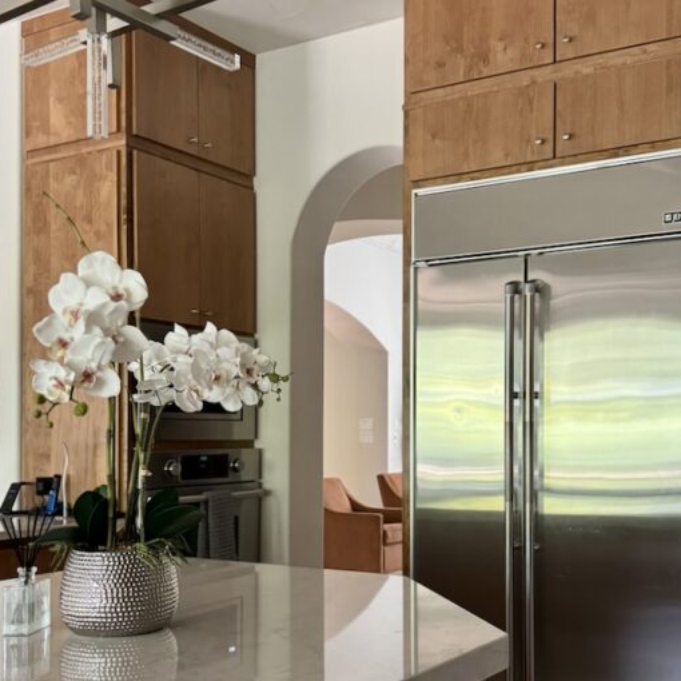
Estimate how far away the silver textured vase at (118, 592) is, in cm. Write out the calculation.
Edges: (59, 592), (179, 592)
Real size ≈ 18.8 cm
Apparent size = 179 − 59 = 120 px
Focal length ≈ 1010 px
Depth = focal length × real size / apparent size = 1010 × 18.8 / 120 = 158.2 cm
